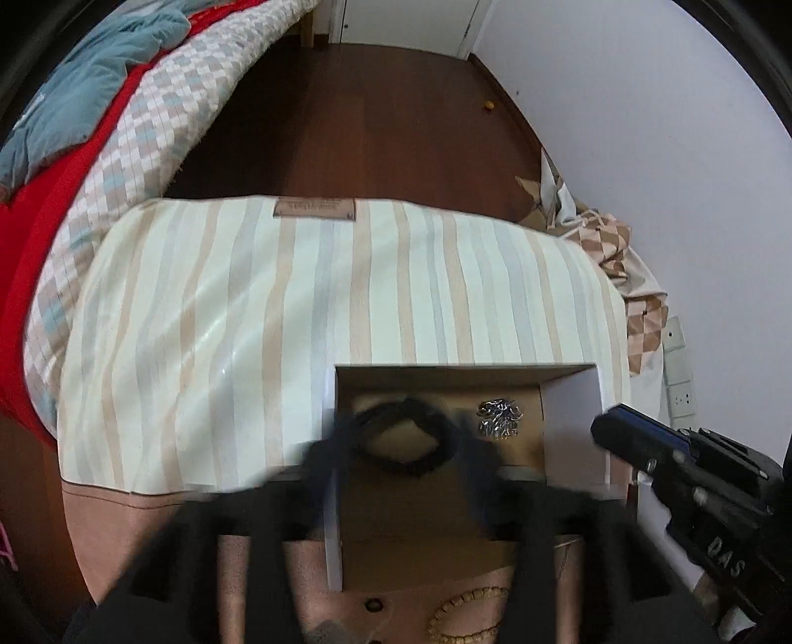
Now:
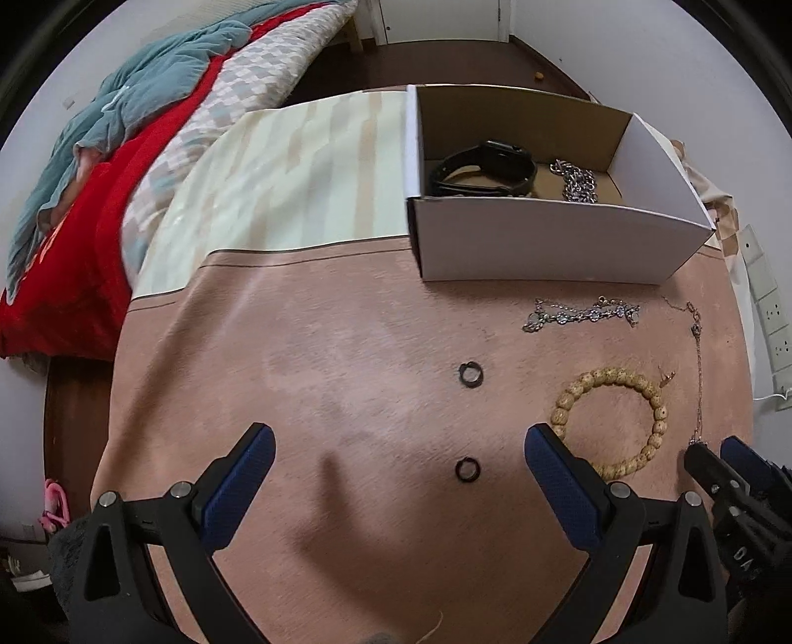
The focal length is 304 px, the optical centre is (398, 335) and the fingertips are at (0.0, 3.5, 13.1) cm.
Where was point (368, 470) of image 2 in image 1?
out of view
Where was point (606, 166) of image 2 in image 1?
[539, 381]
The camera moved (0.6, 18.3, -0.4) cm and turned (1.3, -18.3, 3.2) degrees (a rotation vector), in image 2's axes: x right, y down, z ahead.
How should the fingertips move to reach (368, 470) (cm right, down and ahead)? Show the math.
In image 1: out of view, so can't triangulate
Depth ≈ 14.6 cm
Right of the camera ≈ -1.6 cm
Down from the camera ≈ 7.0 cm
Offset = (right, down, depth) − fingertips = (-1.6, 7.0, 14.6) − (0.0, 3.5, 13.1) = (-1.6, 3.5, 1.5) cm
Would the fingertips close on that exact spot? no
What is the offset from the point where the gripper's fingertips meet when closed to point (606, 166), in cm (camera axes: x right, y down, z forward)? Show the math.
In image 1: (539, 381)
Lens distortion: too large to triangulate
Depth ≈ 18.7 cm
Right of the camera ≈ 18.0 cm
Down from the camera ≈ -14.7 cm
Offset = (right, down, depth) − fingertips = (18.0, -14.7, 18.7) − (0.0, 3.5, 13.1) = (18.0, -18.2, 5.6) cm
Would the fingertips close on that exact spot? no
